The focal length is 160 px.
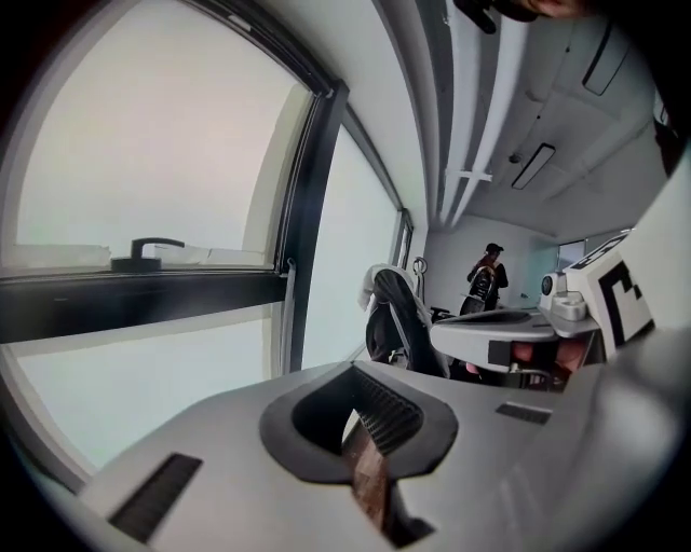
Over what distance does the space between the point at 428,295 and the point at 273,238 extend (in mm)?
3111

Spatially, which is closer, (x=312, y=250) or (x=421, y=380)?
(x=421, y=380)

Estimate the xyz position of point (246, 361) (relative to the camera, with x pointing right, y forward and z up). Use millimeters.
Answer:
(-374, 510, -307)

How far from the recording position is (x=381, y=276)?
2.218 ft

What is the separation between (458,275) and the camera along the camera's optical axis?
9.188 ft

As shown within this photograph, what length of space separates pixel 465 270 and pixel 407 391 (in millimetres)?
3517

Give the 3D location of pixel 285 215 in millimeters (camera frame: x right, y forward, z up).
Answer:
(-198, 482, 205)

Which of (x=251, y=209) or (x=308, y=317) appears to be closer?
(x=251, y=209)

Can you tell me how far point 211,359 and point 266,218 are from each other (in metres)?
0.49

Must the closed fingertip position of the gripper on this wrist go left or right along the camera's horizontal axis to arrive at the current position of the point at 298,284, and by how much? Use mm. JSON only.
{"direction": "left", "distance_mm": 175}

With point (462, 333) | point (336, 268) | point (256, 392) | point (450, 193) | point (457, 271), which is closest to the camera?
point (256, 392)

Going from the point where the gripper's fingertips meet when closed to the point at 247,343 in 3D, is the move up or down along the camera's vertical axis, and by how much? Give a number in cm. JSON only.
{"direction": "down", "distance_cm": 17.6}

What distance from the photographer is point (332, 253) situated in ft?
2.94

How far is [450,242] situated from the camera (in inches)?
111.42

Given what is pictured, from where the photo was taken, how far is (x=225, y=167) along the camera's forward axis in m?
0.33

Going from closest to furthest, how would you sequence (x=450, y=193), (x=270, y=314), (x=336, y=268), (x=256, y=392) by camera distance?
(x=256, y=392) → (x=270, y=314) → (x=336, y=268) → (x=450, y=193)

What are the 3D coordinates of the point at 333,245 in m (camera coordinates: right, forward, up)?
(-0.080, 0.882, 0.187)

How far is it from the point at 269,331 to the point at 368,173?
3.818 ft

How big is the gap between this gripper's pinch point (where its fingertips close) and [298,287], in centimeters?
46.9

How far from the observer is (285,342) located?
0.57 metres

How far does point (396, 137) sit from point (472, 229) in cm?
292.0

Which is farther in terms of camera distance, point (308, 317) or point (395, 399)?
point (308, 317)

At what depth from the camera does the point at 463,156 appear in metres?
0.92

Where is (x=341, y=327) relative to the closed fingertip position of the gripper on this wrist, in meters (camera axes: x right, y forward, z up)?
(-0.054, 1.114, -0.318)

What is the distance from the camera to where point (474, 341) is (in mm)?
102

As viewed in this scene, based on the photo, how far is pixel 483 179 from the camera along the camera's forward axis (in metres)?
1.05

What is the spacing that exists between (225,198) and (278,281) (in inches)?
11.66
